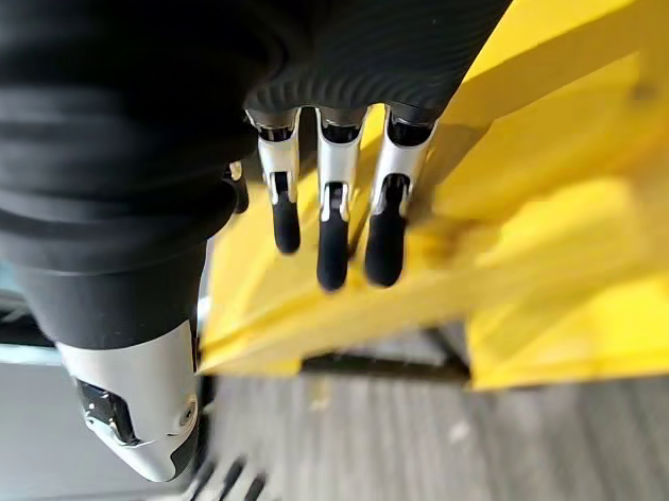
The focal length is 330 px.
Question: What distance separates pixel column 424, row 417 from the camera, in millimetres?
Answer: 709

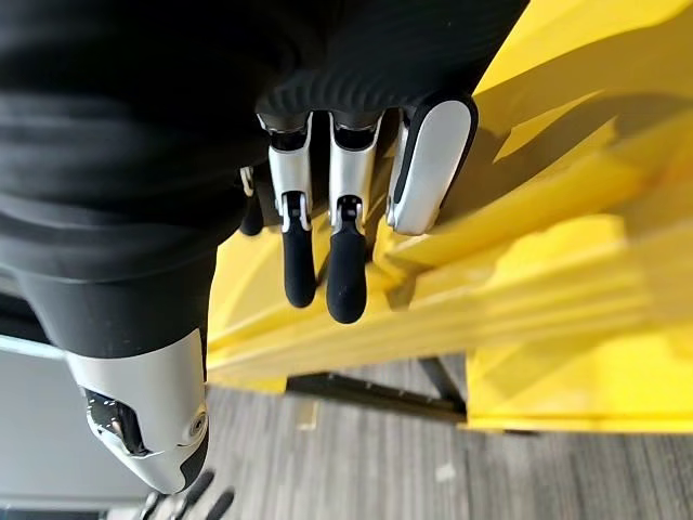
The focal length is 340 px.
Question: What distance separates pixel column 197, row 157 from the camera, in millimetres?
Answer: 50

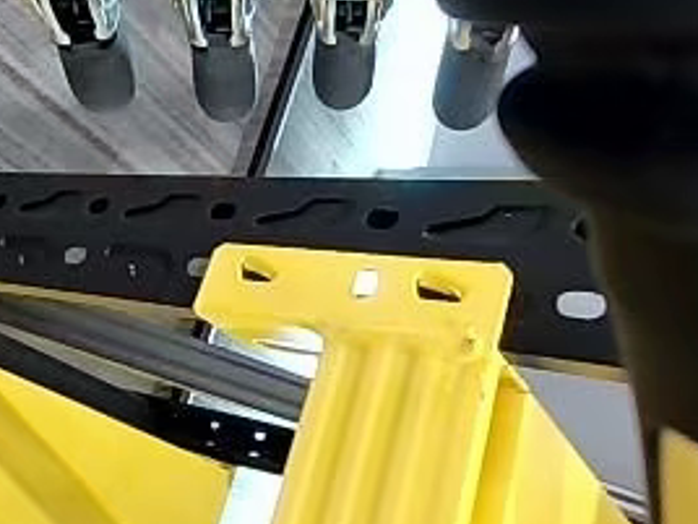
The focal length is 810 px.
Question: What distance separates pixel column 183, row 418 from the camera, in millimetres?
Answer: 598

